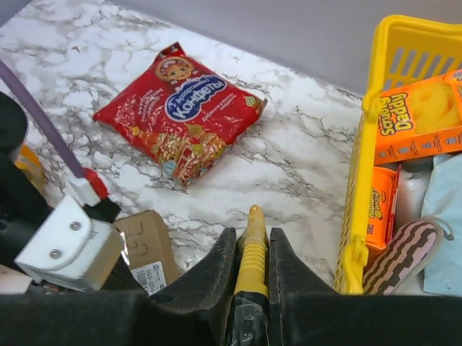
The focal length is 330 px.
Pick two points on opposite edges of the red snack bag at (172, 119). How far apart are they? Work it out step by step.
Physical span ≈ 19.3 cm
Edges: (147, 154), (210, 70)
Span in pixels = √((210 - 147)² + (154 - 70)²) = 105 px
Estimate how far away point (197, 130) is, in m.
0.54
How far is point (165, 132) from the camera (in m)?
0.54
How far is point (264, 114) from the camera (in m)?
0.62
